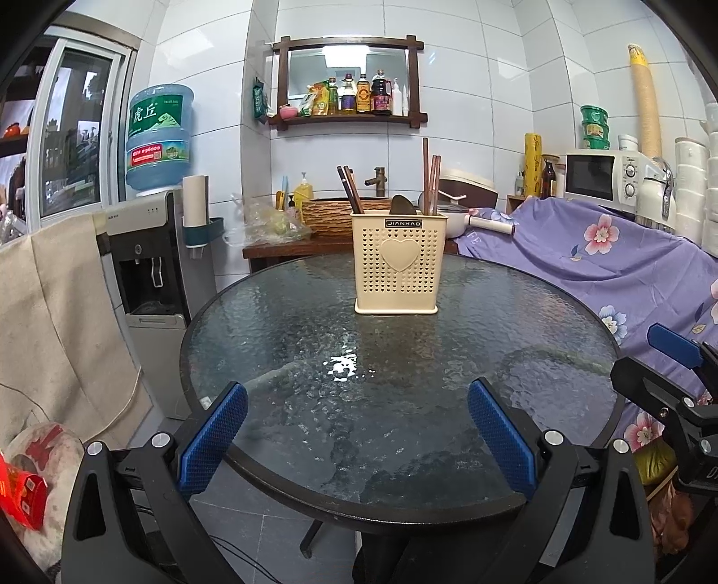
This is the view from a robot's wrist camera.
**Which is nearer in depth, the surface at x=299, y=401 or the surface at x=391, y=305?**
surface at x=299, y=401

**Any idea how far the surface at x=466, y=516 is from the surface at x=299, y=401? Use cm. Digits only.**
19.0

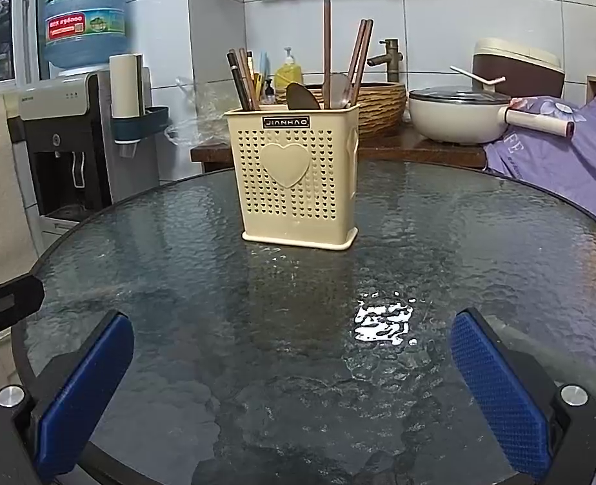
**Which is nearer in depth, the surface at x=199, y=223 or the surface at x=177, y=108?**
surface at x=199, y=223

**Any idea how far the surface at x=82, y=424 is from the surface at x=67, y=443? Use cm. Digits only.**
0.9

